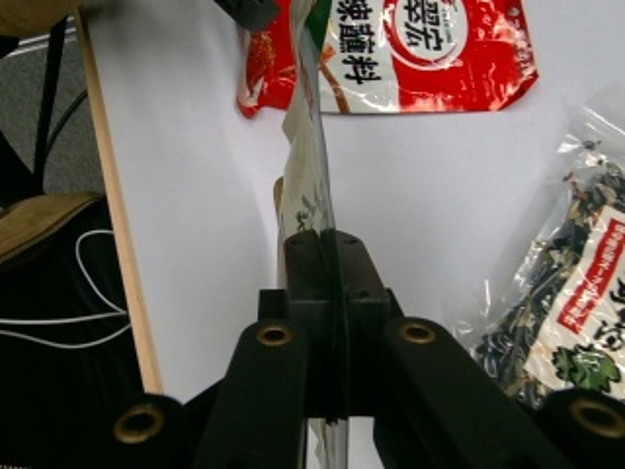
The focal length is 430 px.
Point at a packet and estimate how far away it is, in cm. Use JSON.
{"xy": [420, 55], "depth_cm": 31.1}
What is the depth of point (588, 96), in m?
0.299
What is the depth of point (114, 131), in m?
0.305
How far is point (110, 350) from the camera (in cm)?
32.4
